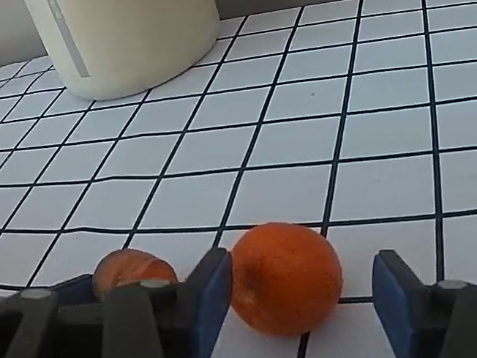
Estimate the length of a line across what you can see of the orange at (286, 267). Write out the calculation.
Physical span ≈ 3.7 cm
Endpoints: (286, 224), (286, 335)
Span in the image = 335 - 224 = 111 px
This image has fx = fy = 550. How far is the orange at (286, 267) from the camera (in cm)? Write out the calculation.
Distance = focal length · physical span / span in the image = 550 · 3.7 / 111 = 18.3 cm
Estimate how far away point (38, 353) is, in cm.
6.8
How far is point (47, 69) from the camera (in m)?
0.462
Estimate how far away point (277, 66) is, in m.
0.352
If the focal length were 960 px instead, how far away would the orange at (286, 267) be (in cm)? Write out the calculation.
Distance = focal length · physical span / span in the image = 960 · 3.7 / 111 = 32.0 cm
